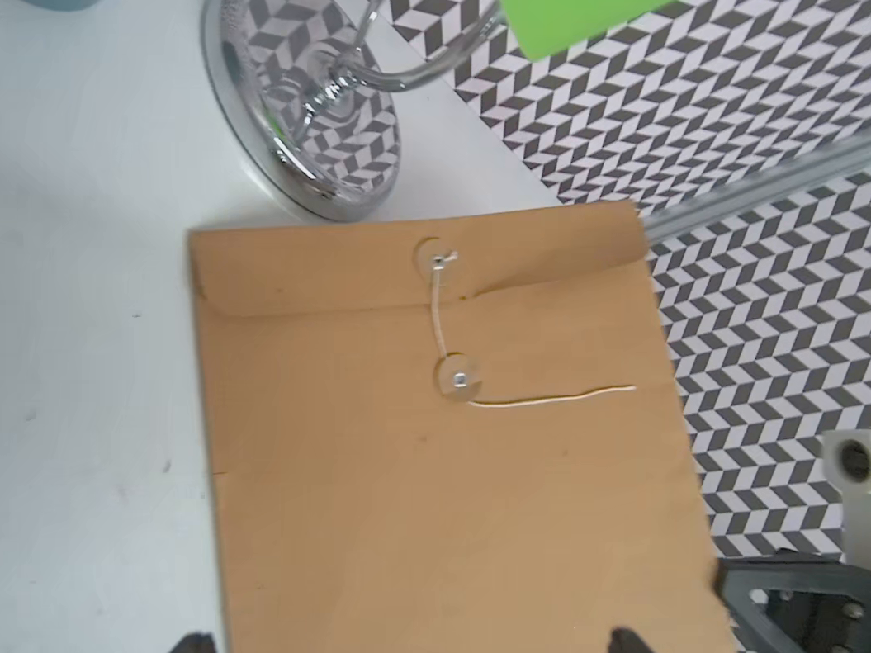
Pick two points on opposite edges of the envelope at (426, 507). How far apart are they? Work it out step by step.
True size ≈ 23.5 cm
Edges: (218, 527), (699, 481)
Apparent size = sqrt((699 - 218)^2 + (527 - 481)^2) = 483 px
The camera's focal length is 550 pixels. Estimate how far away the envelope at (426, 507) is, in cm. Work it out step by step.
Distance from the camera = focal length * true size / apparent size = 550 * 23.5 / 483 = 26.8 cm
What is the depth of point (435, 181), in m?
0.511
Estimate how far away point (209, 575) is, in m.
0.238
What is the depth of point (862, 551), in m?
0.295
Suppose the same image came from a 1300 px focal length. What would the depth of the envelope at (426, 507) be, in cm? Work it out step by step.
Distance from the camera = focal length * true size / apparent size = 1300 * 23.5 / 483 = 63.3 cm
